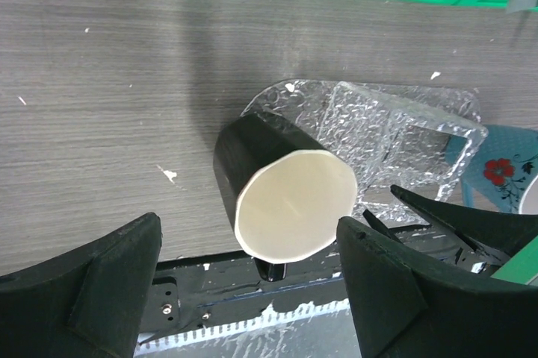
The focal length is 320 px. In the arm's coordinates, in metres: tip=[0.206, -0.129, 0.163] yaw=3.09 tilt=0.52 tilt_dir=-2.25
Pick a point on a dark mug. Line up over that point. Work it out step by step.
Dark mug: at (267, 175)
Going straight down, the gripper lands at: (194, 127)
Gap right in the image ≈ 0.023 m
Gap up in the image ≈ 0.003 m
Image right, in the arm's axes = (cos(yaw), sin(yaw)) = (cos(3.09), sin(3.09)) = (-0.999, 0.052)
Image up, in the arm's axes = (-sin(yaw), cos(yaw)) = (-0.052, -0.999)
Move = gap right × image right + gap up × image up = 0.023 × (-0.999, 0.052) + 0.003 × (-0.052, -0.999) = (-0.023, -0.002) m
New position = tip + move = (0.206, -0.129) + (-0.023, -0.002) = (0.183, -0.131) m
Length of the move = √((-0.023)² + (-0.002)²) = 0.023 m
Lined up before moving (within 0.02 m)? 0.023 ≥ 0.02, so no
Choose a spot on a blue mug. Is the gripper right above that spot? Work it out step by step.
Blue mug: at (518, 169)
Going straight down, the gripper lands at: (194, 127)
Gap right in the image ≈ 0.268 m
Gap up in the image ≈ -0.034 m
Image right, in the arm's axes = (cos(yaw), sin(yaw)) = (cos(3.09), sin(3.09)) = (-0.999, 0.052)
Image up, in the arm's axes = (-sin(yaw), cos(yaw)) = (-0.052, -0.999)
Move = gap right × image right + gap up × image up = 0.268 × (-0.999, 0.052) + (-0.034) × (-0.052, -0.999) = (-0.266, 0.048) m
New position = tip + move = (0.206, -0.129) + (-0.266, 0.048) = (-0.060, -0.081) m
Length of the move = √((-0.266)² + 0.048²) = 0.270 m
Lined up (within 0.02 m)? 0.270 ≥ 0.02, so no
